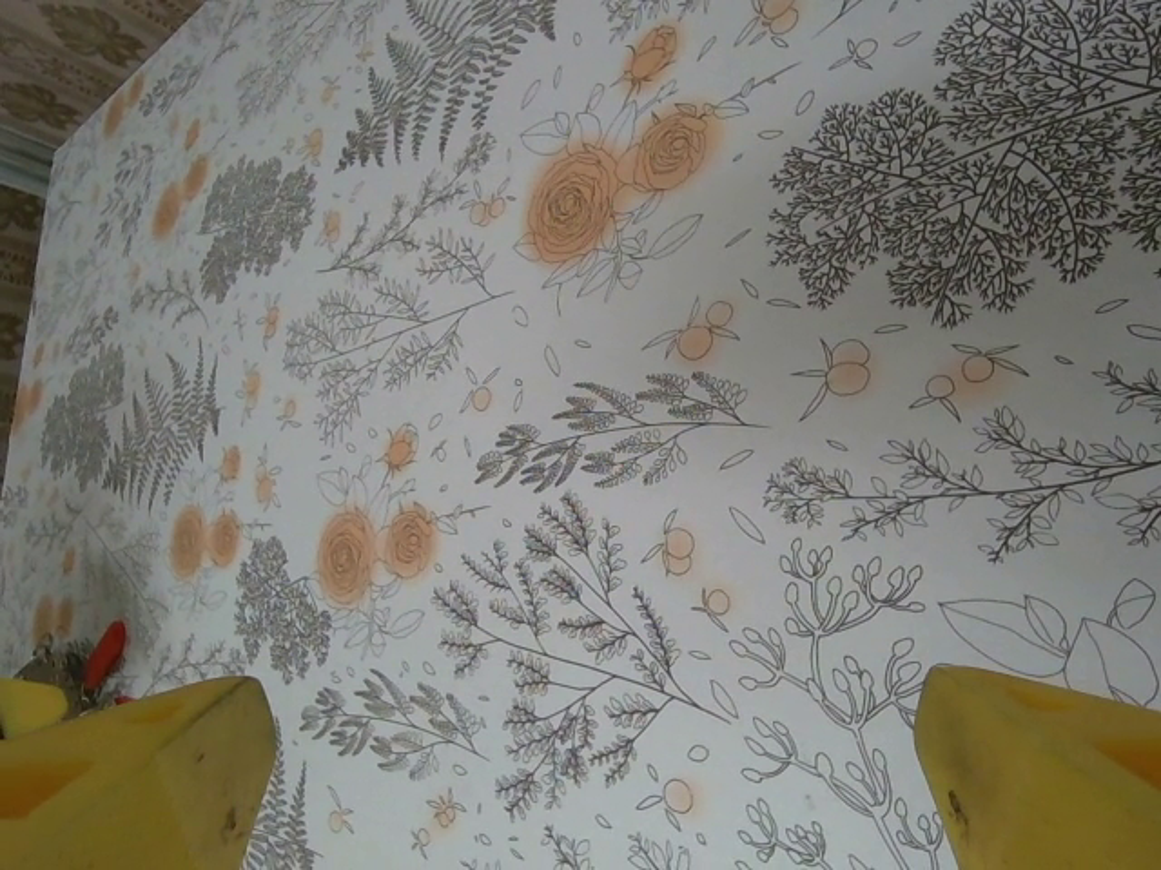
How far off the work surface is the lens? 185mm.
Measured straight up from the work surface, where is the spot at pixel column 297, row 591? 0mm.
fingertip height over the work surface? 105mm.
